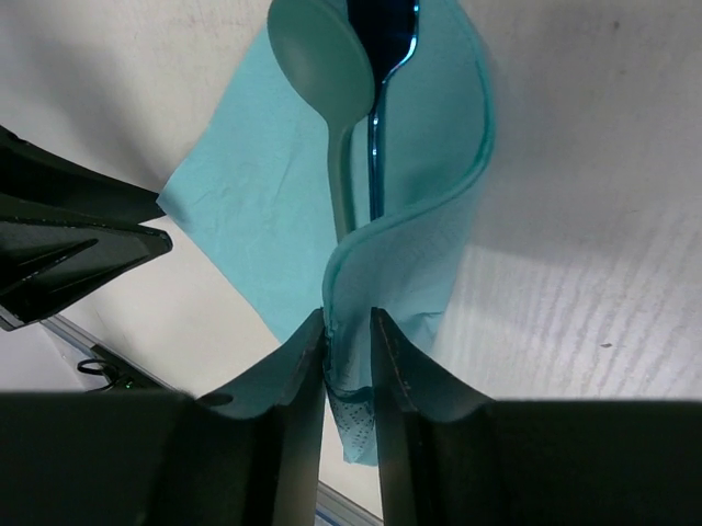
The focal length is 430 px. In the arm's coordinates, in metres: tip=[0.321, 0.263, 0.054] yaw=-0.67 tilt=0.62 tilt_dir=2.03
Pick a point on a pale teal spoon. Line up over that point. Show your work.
Pale teal spoon: at (320, 60)
Where the gripper would land: (405, 259)
Error right in the picture ≈ -0.030 m
Error up in the picture ≈ 0.075 m
Picture right, in the arm's axes = (cos(yaw), sin(yaw)) = (cos(-0.67), sin(-0.67)) = (0.784, -0.621)
Picture up, in the arm's axes = (-sin(yaw), cos(yaw)) = (0.621, 0.784)
Move = error right × picture right + error up × picture up = -0.030 × (0.784, -0.621) + 0.075 × (0.621, 0.784) = (0.023, 0.077) m
Target = tip + move = (0.321, 0.263) + (0.023, 0.077) = (0.344, 0.340) m
Length of the move = √(0.023² + 0.077²) = 0.080 m
Already lined up (within 0.02 m)? 0.080 ≥ 0.02, so no
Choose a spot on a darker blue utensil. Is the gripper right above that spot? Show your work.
Darker blue utensil: at (376, 121)
Where the gripper would land: (405, 259)
Error right in the picture ≈ -0.013 m
Error up in the picture ≈ 0.056 m
Picture right, in the arm's axes = (cos(yaw), sin(yaw)) = (cos(-0.67), sin(-0.67)) = (0.784, -0.621)
Picture up, in the arm's axes = (-sin(yaw), cos(yaw)) = (0.621, 0.784)
Move = error right × picture right + error up × picture up = -0.013 × (0.784, -0.621) + 0.056 × (0.621, 0.784) = (0.025, 0.052) m
Target = tip + move = (0.321, 0.263) + (0.025, 0.052) = (0.346, 0.315) m
Length of the move = √(0.025² + 0.052²) = 0.058 m
Lined up (within 0.02 m)? 0.058 ≥ 0.02, so no
